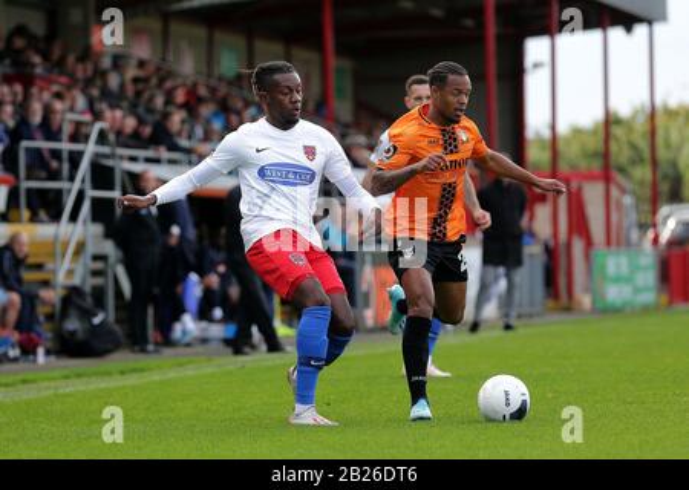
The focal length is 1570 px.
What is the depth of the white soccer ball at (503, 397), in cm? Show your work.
Opposite edges: (477, 397), (530, 397)
Actual span ≈ 32.5 cm
Span in pixels = 530 - 477 = 53 px
Depth = focal length · actual span / span in pixels = 1570 · 32.5 / 53 = 962.7 cm
